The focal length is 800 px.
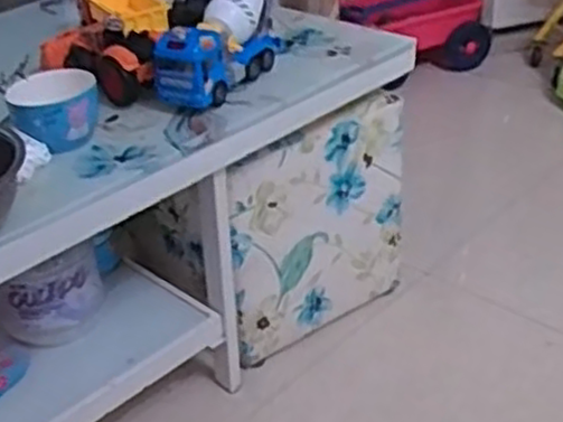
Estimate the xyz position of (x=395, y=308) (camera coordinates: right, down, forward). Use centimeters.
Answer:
(19.1, 16.5, 135.4)

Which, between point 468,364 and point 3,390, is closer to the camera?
point 3,390

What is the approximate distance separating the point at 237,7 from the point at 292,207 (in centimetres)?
28.9

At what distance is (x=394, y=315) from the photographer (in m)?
1.340

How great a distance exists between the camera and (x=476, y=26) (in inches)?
84.94

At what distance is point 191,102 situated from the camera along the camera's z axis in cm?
100.5

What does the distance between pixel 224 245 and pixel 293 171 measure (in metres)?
0.152

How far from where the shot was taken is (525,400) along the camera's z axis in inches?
45.94

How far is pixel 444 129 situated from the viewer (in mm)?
2214

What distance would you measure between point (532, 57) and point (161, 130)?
1.437 m

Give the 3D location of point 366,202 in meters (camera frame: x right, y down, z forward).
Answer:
(0.130, -0.012, 1.255)

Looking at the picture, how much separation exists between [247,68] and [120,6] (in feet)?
0.913

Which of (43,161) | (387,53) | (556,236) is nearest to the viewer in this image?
(43,161)

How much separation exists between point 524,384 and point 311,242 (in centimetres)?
38.0

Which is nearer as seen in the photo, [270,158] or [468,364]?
[270,158]

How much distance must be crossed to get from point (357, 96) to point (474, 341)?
0.439 meters

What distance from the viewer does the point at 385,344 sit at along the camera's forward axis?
1.273 meters

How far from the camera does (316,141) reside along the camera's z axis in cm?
114.4

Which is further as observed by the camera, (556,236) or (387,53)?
(556,236)

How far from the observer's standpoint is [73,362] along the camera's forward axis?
3.496 feet

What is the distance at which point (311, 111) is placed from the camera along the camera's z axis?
1.105 metres

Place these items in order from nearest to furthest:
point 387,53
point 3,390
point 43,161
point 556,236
point 43,161
point 3,390
point 387,53
point 556,236

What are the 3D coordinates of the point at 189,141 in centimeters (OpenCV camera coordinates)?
(-11.1, -8.3, 97.0)
